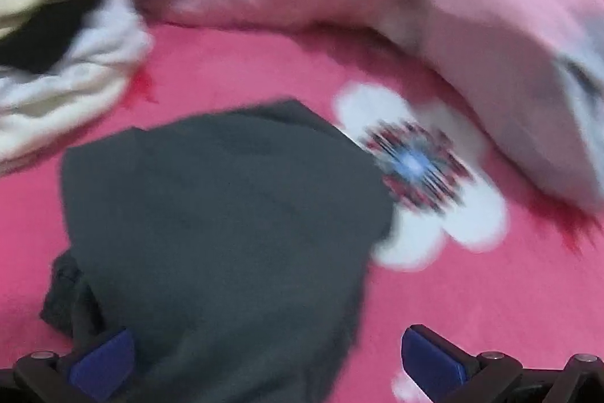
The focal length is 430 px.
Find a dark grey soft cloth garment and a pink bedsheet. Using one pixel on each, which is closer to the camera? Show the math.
Dark grey soft cloth garment: at (223, 236), depth ≈ 32.9 cm
Pink bedsheet: at (531, 278), depth ≈ 37.6 cm
Compare the depths: 32.9 < 37.6
Closer: dark grey soft cloth garment
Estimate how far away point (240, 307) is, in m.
0.281
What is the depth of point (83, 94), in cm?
47.3
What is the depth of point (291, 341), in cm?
26.3
